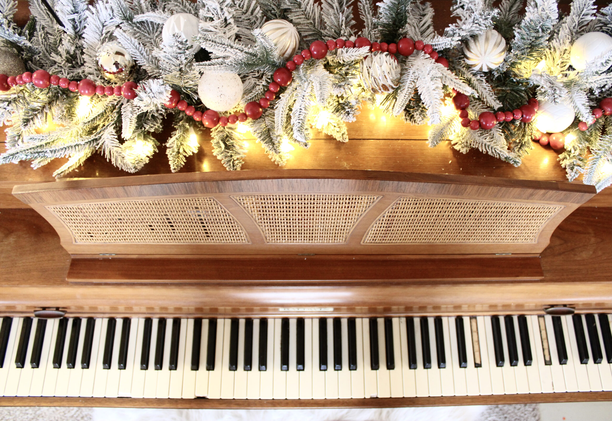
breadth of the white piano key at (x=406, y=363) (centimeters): 2.7
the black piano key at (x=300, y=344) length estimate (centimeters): 10.5
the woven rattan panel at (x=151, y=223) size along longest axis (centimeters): 30.8
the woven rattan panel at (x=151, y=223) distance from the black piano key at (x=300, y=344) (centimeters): 38.6
